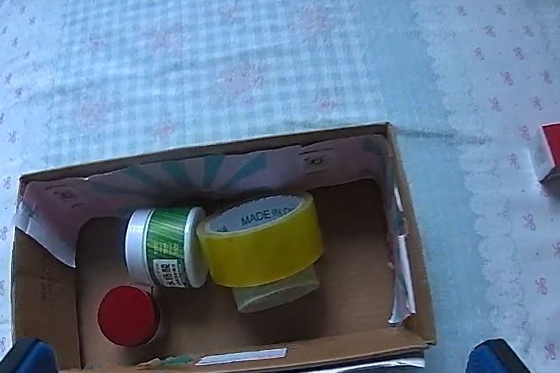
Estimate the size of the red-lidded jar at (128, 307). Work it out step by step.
Physical span: about 5.4 cm
Edges: (128, 285), (128, 348)
Span in the image = 348 - 285 = 63 px
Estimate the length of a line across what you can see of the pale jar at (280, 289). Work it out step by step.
Physical span: about 6.6 cm
Edges: (236, 303), (318, 279)
Span in the image = sqrt((318 - 236)^2 + (303 - 279)^2) = 85 px
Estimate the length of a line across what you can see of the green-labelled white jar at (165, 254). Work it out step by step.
Physical span: about 6.5 cm
Edges: (163, 208), (167, 287)
Span in the image = sqrt((167 - 163)^2 + (287 - 208)^2) = 79 px
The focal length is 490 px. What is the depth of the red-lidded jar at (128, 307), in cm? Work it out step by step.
Distance = focal length * physical span / span in the image = 490 * 5.4 / 63 = 42.0 cm
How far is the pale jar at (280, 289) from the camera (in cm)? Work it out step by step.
Distance = focal length * physical span / span in the image = 490 * 6.6 / 85 = 38.0 cm
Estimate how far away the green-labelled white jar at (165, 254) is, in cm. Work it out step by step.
Distance = focal length * physical span / span in the image = 490 * 6.5 / 79 = 40.3 cm
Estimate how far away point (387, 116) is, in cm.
44.7
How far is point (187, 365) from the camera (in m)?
0.351
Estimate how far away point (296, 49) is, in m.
0.486
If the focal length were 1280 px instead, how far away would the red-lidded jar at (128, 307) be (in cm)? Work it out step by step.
Distance = focal length * physical span / span in the image = 1280 * 5.4 / 63 = 109.7 cm
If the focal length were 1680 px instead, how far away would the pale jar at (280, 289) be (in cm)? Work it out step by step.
Distance = focal length * physical span / span in the image = 1680 * 6.6 / 85 = 130.4 cm
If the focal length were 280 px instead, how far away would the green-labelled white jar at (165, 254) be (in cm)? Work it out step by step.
Distance = focal length * physical span / span in the image = 280 * 6.5 / 79 = 23.0 cm
